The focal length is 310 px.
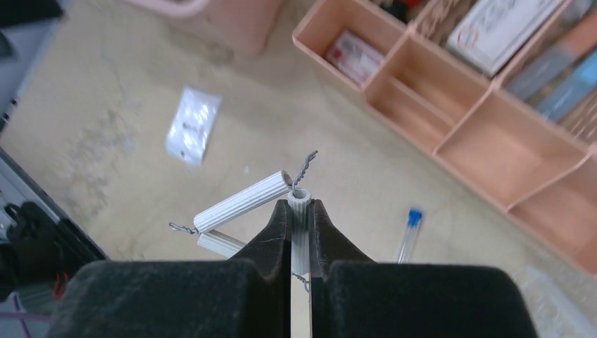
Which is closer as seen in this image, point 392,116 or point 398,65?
point 398,65

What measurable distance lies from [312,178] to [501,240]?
0.206m

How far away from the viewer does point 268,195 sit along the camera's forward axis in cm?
13.7

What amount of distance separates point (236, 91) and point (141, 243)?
0.248 m

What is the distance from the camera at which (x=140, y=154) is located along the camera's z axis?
428 millimetres

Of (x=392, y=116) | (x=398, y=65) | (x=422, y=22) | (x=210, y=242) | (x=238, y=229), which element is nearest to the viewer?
(x=210, y=242)

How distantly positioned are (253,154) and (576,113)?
333 mm

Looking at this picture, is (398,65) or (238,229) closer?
(398,65)

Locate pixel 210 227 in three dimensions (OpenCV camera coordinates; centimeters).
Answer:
(-4.6, 2.6, 15.0)

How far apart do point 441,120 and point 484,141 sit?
54 mm

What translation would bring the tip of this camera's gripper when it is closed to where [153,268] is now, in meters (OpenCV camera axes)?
(-0.015, -0.004, -0.115)

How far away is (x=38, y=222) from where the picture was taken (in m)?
0.462

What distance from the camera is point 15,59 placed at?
0.512 meters

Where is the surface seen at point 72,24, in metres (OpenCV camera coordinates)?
(-0.364, -0.234, 0.475)

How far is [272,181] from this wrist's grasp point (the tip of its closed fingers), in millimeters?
22

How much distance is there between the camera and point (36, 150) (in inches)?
19.11

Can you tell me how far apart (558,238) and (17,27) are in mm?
447

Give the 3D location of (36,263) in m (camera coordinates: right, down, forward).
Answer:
(-0.360, 0.121, 0.406)

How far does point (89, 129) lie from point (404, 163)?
0.454 metres

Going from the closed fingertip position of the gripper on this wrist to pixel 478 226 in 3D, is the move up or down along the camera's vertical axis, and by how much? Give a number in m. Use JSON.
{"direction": "down", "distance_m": 0.038}

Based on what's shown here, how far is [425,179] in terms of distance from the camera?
0.325 m

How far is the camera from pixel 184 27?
39.7cm

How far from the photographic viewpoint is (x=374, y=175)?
1.115 ft

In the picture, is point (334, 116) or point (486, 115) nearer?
point (486, 115)

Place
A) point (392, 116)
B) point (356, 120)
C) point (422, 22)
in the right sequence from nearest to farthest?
point (422, 22), point (392, 116), point (356, 120)

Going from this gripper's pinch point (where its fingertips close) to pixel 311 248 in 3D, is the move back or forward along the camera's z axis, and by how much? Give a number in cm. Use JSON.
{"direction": "back", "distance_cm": 6.4}

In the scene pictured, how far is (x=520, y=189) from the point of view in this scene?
269 millimetres
